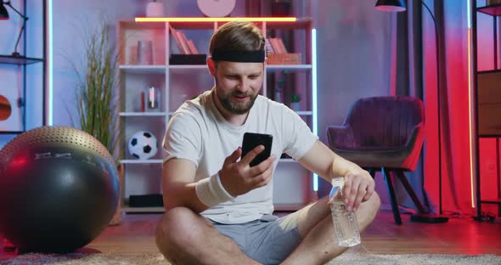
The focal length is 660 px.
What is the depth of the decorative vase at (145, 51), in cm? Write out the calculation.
Edges: (144, 40), (145, 64)
Actual size: about 19.0 cm
Size in pixels = sqrt((145 - 144)^2 + (64 - 40)^2) = 24 px
Depth = focal length * actual size / size in pixels = 660 * 19.0 / 24 = 522.5 cm
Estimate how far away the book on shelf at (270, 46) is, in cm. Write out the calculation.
Edges: (266, 38), (271, 53)
Actual size: about 12.8 cm
Size in pixels = sqrt((271 - 266)^2 + (53 - 38)^2) = 16 px
Depth = focal length * actual size / size in pixels = 660 * 12.8 / 16 = 528.0 cm
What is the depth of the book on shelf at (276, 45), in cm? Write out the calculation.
Edges: (268, 38), (287, 52)
Actual size: about 18.1 cm
Size in pixels = sqrt((287 - 268)^2 + (52 - 38)^2) = 24 px
Depth = focal length * actual size / size in pixels = 660 * 18.1 / 24 = 497.8 cm
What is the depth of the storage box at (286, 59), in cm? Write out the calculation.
Edges: (267, 58), (301, 58)
Actual size: about 26.8 cm
Size in pixels = 301 - 267 = 34 px
Depth = focal length * actual size / size in pixels = 660 * 26.8 / 34 = 520.2 cm
